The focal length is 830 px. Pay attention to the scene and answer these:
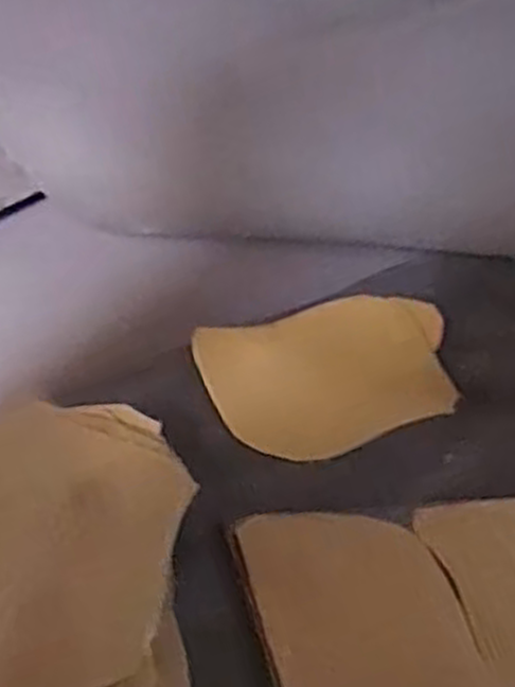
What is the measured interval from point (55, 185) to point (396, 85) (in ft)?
1.248

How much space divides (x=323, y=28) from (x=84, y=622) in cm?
67.9

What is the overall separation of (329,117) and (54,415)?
46.0 centimetres

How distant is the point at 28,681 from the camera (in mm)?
492

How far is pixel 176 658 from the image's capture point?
547 millimetres

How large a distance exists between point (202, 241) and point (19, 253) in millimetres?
195

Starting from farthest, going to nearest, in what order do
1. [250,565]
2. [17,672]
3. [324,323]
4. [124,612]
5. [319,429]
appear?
[324,323], [319,429], [250,565], [124,612], [17,672]

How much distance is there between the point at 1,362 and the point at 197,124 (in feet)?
1.088

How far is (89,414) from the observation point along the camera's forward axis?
700 millimetres

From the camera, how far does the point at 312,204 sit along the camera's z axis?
0.935 meters

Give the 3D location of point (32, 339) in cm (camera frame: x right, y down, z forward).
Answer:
(-22.5, -0.2, 82.6)

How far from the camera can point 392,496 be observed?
74.3 centimetres

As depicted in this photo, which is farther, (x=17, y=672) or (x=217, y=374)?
(x=217, y=374)

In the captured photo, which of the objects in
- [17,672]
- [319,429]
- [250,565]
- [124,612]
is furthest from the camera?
[319,429]

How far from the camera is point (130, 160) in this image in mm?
924

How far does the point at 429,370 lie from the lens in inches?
33.22

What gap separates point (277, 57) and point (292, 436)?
0.418 meters

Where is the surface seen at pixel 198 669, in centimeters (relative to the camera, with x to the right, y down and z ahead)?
(-4.1, 22.9, 55.2)

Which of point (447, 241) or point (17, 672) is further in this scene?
point (447, 241)

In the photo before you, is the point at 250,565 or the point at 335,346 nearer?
the point at 250,565

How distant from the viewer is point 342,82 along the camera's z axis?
0.945 metres

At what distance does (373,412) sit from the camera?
80.4 cm

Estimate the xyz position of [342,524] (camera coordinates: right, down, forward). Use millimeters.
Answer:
(70, 149, 670)
